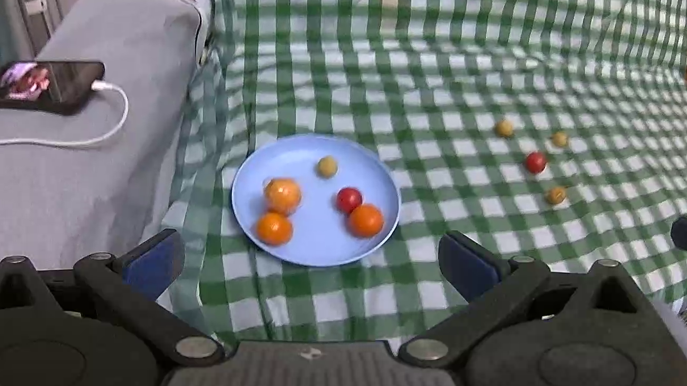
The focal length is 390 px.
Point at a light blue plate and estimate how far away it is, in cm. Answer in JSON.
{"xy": [320, 251], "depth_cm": 40.7}
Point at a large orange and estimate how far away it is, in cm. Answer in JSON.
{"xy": [281, 194], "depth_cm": 40.3}
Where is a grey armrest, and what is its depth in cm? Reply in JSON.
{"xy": [77, 125], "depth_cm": 31.6}
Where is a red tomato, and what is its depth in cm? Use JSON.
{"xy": [349, 198], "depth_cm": 44.1}
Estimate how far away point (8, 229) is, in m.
0.23
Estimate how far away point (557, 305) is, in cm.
7.5
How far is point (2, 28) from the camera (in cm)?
62.5
